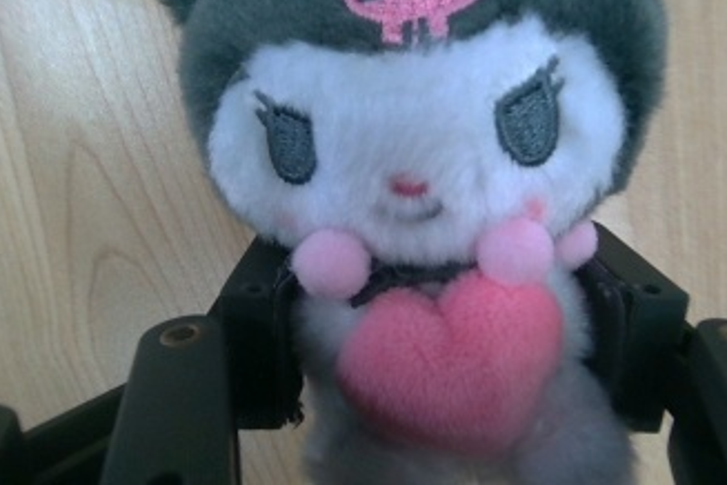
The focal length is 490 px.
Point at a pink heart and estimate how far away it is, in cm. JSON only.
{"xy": [447, 361], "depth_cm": 6.4}
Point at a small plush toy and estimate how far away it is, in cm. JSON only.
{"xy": [421, 85], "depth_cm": 6.2}
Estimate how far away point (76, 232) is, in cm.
12.3
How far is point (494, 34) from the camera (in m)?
0.061
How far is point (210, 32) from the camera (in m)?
0.066
